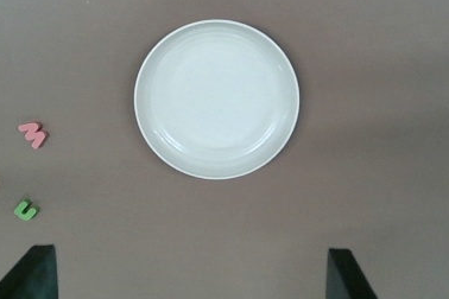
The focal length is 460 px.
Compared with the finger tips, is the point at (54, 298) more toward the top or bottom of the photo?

bottom

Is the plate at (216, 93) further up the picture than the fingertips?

yes

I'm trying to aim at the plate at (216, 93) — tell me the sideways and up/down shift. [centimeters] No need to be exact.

right: 0cm; up: 1cm

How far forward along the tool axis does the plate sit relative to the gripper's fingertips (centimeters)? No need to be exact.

41cm

